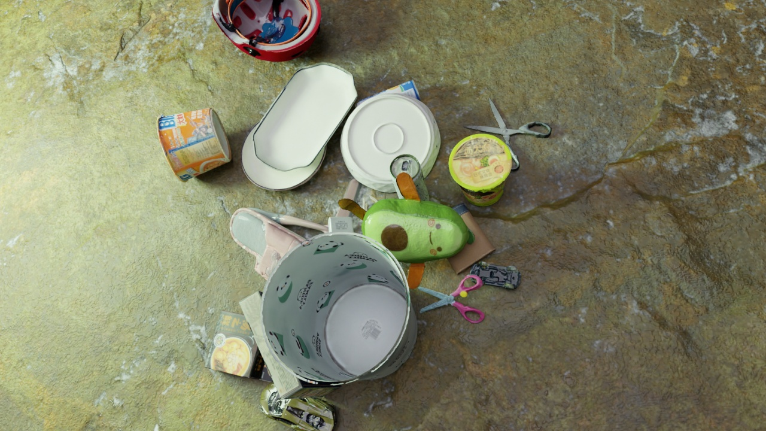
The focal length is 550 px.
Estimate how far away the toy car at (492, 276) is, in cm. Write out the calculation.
Opposite edges: (470, 271), (520, 279)
Physical size across the line of sight ≈ 9.4 cm
Apparent size = sqrt((520 - 470)^2 + (279 - 271)^2) = 51 px
Depth = focal length * physical size / apparent size = 550 * 9.4 / 51 = 101.4 cm
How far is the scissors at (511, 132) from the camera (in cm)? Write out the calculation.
Opposite edges: (466, 125), (516, 169)
Physical size across the line of sight ≈ 13.4 cm
Apparent size = sqrt((516 - 466)^2 + (169 - 125)^2) = 67 px
Depth = focal length * physical size / apparent size = 550 * 13.4 / 67 = 110.0 cm
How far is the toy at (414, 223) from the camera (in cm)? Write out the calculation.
Opposite edges: (340, 199), (416, 288)
Physical size across the line of sight ≈ 21.1 cm
Apparent size = sqrt((416 - 340)^2 + (288 - 199)^2) = 117 px
Depth = focal length * physical size / apparent size = 550 * 21.1 / 117 = 99.2 cm
